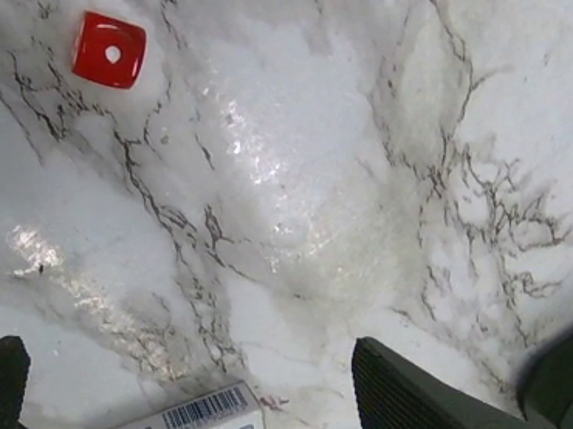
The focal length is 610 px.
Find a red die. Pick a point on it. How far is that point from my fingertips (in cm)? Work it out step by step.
Where the fingertips would meet: pixel (188, 350), depth ≈ 14.9 cm
Red die: pixel (109, 45), depth ≈ 16.5 cm
Forward = object depth − fingertip depth = 16.5 − 14.9 = 1.6 cm
Right of the fingertips ≈ -2.2 cm
Down from the fingertips ≈ -8.1 cm
Distance = √(forward² + right² + down²) = √(1.6² + (-2.2)² + (-8.1)²) = 8.5 cm
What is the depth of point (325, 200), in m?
0.23
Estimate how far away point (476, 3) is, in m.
0.21
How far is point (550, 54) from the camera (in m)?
0.23
